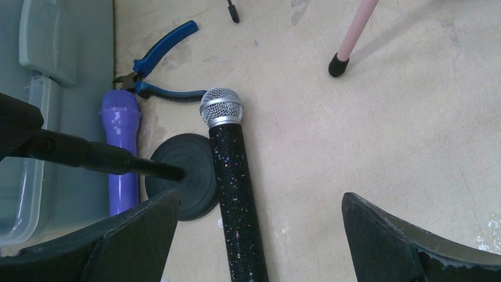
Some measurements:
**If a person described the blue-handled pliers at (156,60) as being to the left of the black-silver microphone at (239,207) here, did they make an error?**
no

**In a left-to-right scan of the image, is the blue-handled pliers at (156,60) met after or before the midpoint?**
before

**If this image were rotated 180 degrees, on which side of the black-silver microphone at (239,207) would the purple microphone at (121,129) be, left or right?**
right

